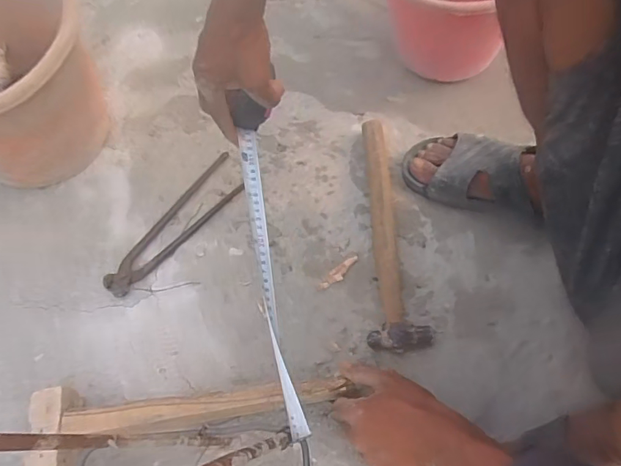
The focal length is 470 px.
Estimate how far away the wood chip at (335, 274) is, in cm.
60.3
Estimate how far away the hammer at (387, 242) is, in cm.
60.6
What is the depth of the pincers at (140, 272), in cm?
61.0
